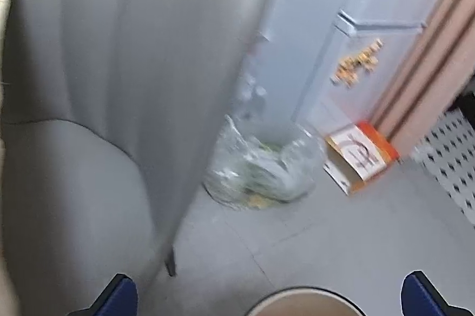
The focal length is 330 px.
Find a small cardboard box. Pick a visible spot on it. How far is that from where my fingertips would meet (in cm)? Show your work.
Where the fingertips would meet: pixel (267, 270), depth ≈ 13.1 cm
Small cardboard box: pixel (359, 153), depth ≈ 117.3 cm
Ahead = object depth − fingertip depth = 117.3 − 13.1 = 104.2 cm
Right of the fingertips ≈ 33.3 cm
Down from the fingertips ≈ -14.5 cm
Distance = √(ahead² + right² + down²) = √(104.2² + 33.3² + (-14.5)²) = 110.3 cm
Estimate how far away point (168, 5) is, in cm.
33.6
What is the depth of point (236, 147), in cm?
88.8
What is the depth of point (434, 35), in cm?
96.3
